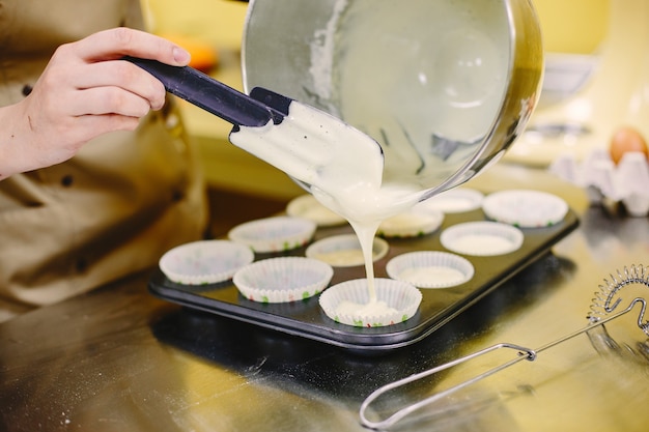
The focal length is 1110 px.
Please, the length of the white paper liner at column 361, row 297? Roughly is fine.
That's around 76 mm.
how big is the black baking tray lengthwise
Roughly is fine.
I make the black baking tray about 322 mm.
How far is the black baking tray at column 372, row 337 away from the white paper liner at column 361, row 297? Roughly is fine.
Approximately 88 mm.
